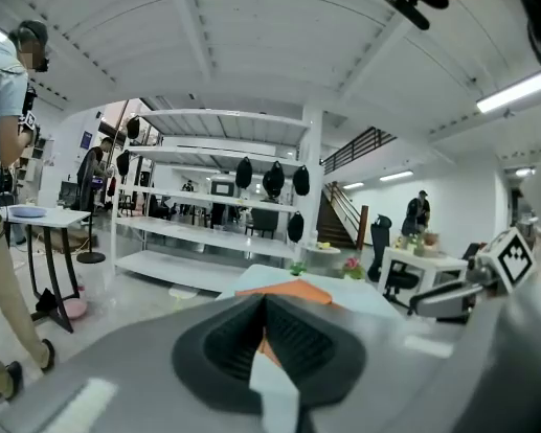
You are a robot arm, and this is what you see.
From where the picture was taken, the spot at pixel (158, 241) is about 2.04 metres away.
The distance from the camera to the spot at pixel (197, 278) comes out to 1.46 metres.
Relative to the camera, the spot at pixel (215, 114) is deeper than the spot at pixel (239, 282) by 0.75 metres.
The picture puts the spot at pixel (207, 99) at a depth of 4.66 metres.
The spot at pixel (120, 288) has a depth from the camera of 1.13 metres.
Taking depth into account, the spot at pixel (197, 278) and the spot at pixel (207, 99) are 6.02 metres apart.
